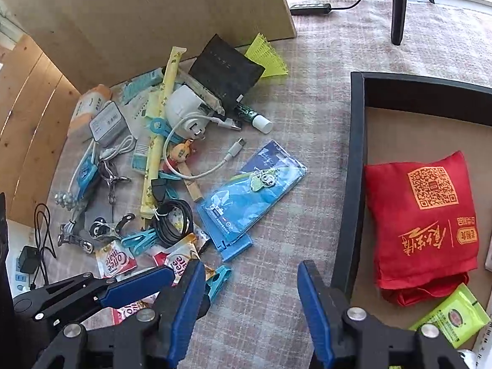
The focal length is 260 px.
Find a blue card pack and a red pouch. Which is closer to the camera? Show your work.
Blue card pack: pixel (271, 171), depth ≈ 26.5 cm
Red pouch: pixel (420, 205), depth ≈ 16.2 cm
Depths: 16.2 < 26.5
Answer: red pouch
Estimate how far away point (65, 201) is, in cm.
34.4
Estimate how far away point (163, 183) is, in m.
0.30
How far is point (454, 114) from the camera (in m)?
0.20
